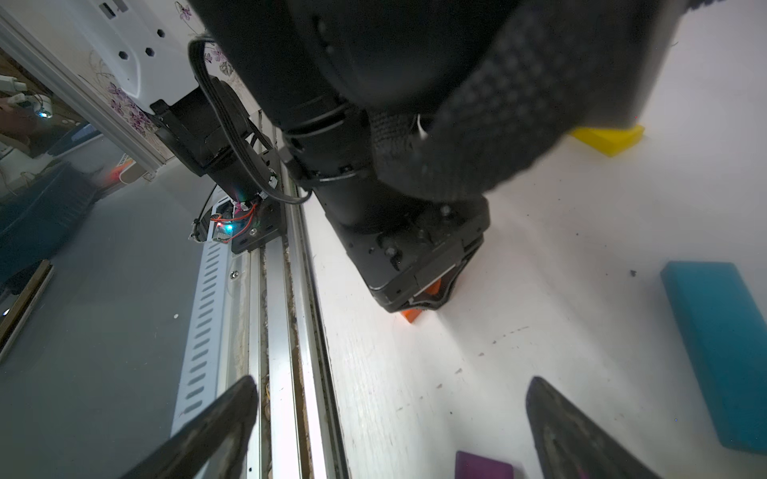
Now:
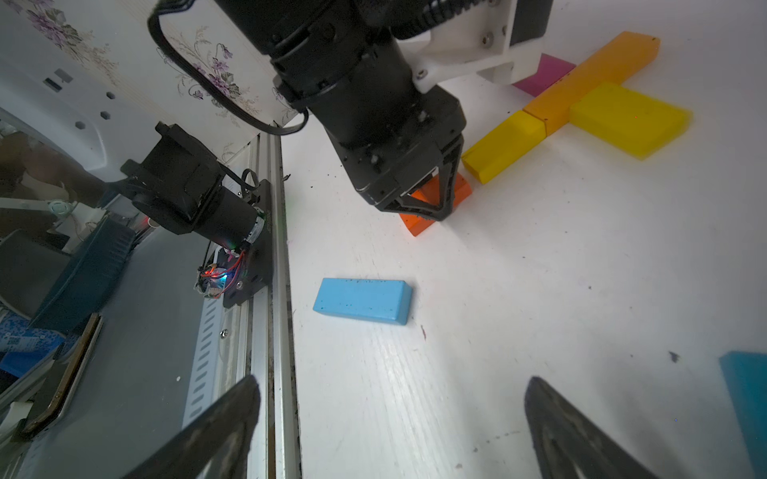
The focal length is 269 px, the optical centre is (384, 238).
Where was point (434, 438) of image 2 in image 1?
[456, 339]
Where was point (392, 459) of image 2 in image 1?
[420, 357]
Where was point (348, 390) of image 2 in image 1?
[375, 313]
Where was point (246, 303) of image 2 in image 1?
[256, 251]
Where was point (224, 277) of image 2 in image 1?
[230, 226]
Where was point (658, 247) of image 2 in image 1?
[618, 212]
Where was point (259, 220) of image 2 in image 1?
[273, 179]
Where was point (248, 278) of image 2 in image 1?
[262, 227]
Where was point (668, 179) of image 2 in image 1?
[624, 173]
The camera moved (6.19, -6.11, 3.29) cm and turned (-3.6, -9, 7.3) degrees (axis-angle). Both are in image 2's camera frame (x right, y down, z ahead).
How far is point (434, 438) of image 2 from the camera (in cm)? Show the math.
Match in image 1: (456, 339)
Lens distortion: small, but non-square pixels can throw off triangulation
Depth ≈ 15.6 cm
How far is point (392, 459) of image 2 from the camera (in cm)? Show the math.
Match in image 1: (420, 357)
Lens distortion: small, but non-square pixels can throw off triangulation
Depth ≈ 16.1 cm
